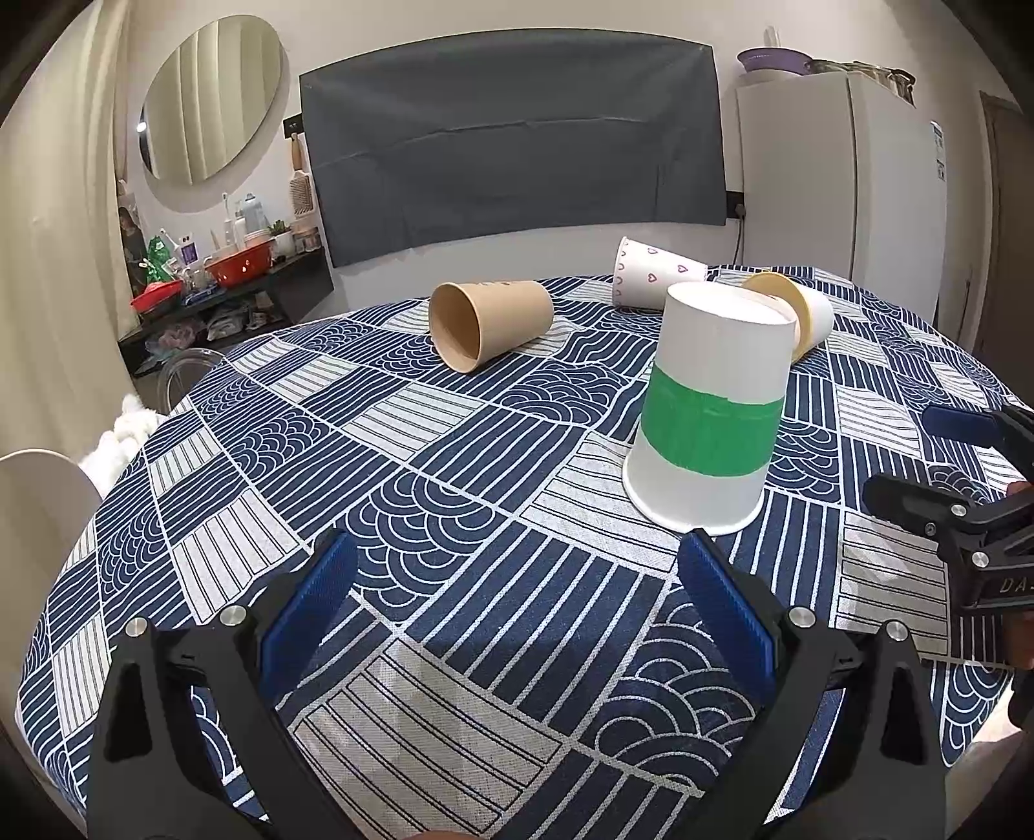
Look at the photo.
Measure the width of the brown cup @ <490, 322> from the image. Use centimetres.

5.9 centimetres

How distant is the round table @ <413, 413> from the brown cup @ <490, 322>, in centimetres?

8.3 centimetres

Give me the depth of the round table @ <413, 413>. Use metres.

0.262 metres

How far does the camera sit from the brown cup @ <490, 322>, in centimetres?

27.4 centimetres

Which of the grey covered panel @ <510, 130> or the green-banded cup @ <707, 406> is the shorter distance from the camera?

The green-banded cup

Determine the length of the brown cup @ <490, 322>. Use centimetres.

10.1 centimetres

